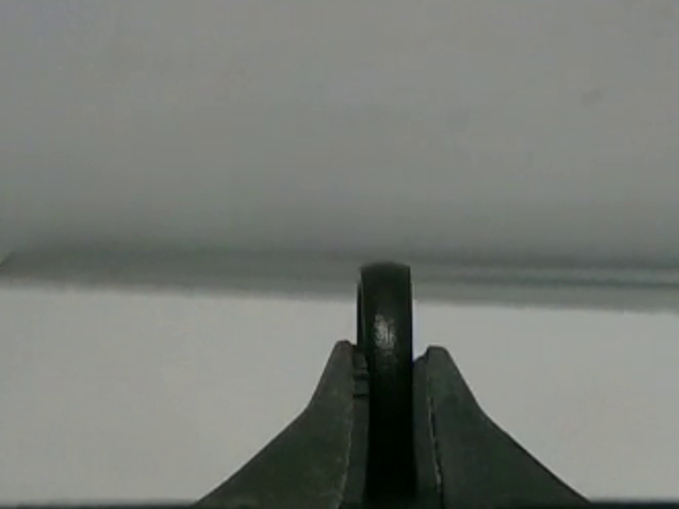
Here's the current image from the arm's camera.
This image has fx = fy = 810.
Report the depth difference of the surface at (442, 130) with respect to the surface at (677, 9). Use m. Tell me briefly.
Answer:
Looks like 0.144 m.
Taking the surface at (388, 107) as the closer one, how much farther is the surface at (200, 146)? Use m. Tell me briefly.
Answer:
Something like 0.124 m.
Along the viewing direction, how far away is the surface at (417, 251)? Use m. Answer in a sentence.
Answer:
I'd estimate 0.732 m.
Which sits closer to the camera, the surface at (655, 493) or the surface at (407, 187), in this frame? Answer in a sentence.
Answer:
It's the surface at (655, 493).
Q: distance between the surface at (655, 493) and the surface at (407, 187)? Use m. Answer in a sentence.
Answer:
They're about 0.320 m apart.
